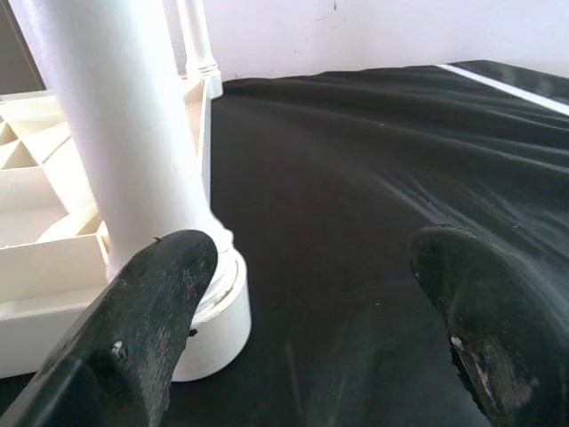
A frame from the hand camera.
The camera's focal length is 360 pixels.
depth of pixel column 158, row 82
The camera sees pixel column 158, row 82 at a depth of 12.0 centimeters.

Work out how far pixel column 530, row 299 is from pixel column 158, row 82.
As the crow flies, pixel column 530, row 299 to pixel column 158, row 82 is 11.8 centimeters.

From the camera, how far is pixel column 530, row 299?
From where the picture was taken, pixel column 530, row 299 is about 6.2 centimeters away.

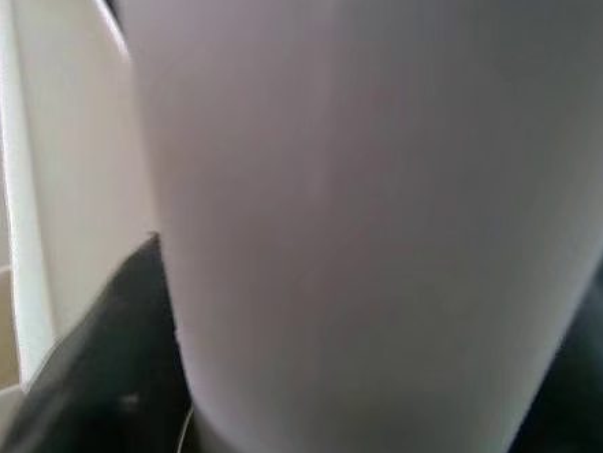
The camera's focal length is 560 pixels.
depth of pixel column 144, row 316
The camera sees pixel column 144, row 316 at a depth of 6.2 centimeters.

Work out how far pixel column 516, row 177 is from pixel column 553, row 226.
As the crow flies, pixel column 516, row 177 to pixel column 553, row 226 is 0.8 centimeters.

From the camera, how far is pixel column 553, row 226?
From where the picture was taken, pixel column 553, row 226 is about 5.5 centimeters away.

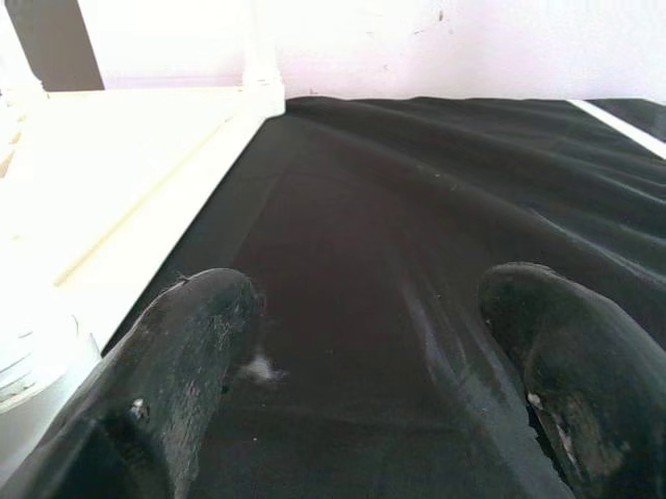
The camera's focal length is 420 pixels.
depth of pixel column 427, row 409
The camera sees pixel column 427, row 409 at a depth of 21.1 centimeters.

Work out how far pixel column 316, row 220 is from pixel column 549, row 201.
As the crow flies, pixel column 316, row 220 to pixel column 549, row 201 is 21.7 centimeters.

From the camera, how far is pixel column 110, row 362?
From where the picture was taken, pixel column 110, row 362 is about 6.2 centimeters away.

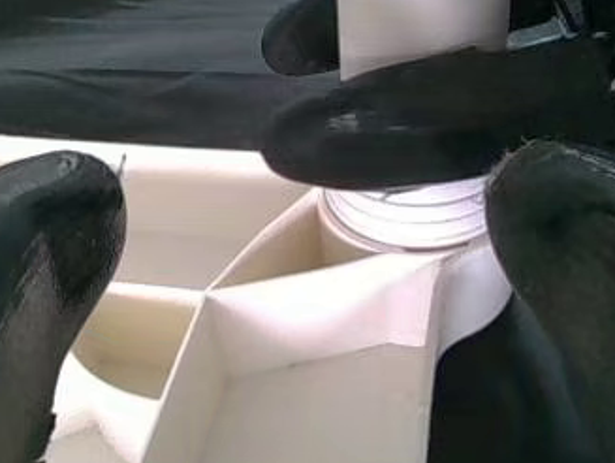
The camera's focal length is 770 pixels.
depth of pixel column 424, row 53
The camera sees pixel column 424, row 53 at a depth of 16.0 centimeters.

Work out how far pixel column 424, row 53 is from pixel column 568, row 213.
As the crow flies, pixel column 424, row 53 to pixel column 568, row 213 is 8.2 centimeters.

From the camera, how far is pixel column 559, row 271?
From where the picture was taken, pixel column 559, row 271 is about 8.9 centimeters away.

